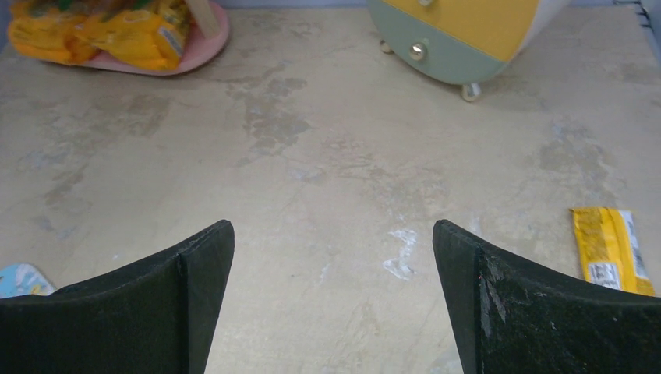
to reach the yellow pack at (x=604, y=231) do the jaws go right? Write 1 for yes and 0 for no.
1
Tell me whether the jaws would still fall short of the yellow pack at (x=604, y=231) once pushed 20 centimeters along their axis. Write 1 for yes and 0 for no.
0
